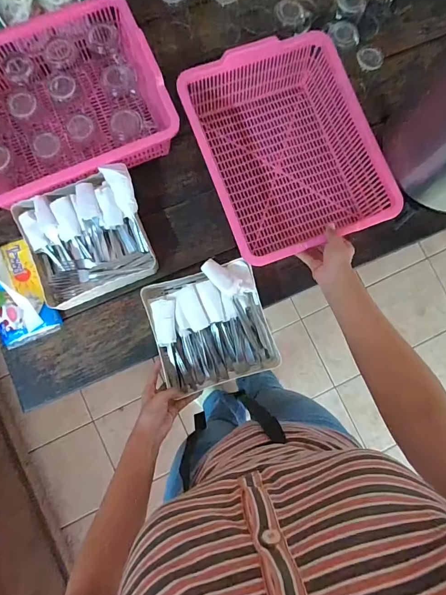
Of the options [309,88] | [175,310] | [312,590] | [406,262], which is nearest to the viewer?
[312,590]

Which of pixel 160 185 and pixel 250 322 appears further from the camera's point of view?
pixel 160 185

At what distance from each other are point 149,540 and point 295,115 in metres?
0.763

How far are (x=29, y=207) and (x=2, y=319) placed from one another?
0.215 meters

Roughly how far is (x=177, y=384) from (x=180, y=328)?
0.110 m

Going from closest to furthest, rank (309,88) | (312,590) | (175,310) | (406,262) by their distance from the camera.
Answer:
(312,590)
(175,310)
(309,88)
(406,262)

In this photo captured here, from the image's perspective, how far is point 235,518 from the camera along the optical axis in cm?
24.6

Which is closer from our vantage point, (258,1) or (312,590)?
(312,590)

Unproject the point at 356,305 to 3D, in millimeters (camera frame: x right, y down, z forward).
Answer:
(185, 11, 489)

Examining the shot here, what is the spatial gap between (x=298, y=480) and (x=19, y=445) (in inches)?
48.36

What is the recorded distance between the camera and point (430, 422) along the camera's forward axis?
37.7 cm

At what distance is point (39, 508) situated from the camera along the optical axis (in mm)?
1118

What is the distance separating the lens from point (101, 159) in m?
0.657

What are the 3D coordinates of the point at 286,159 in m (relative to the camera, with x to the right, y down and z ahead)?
(0.133, -0.291, 0.739)

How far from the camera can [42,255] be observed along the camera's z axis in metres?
0.660

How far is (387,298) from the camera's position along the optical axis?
141.8 centimetres

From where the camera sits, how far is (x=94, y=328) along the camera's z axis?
685 mm

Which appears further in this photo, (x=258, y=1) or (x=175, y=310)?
(x=258, y=1)

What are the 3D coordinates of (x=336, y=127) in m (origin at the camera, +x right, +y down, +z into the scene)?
(0.227, -0.342, 0.705)

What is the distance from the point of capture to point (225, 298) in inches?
25.29

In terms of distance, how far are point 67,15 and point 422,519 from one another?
907mm

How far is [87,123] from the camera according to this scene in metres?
0.640

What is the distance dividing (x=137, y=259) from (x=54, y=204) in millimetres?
178
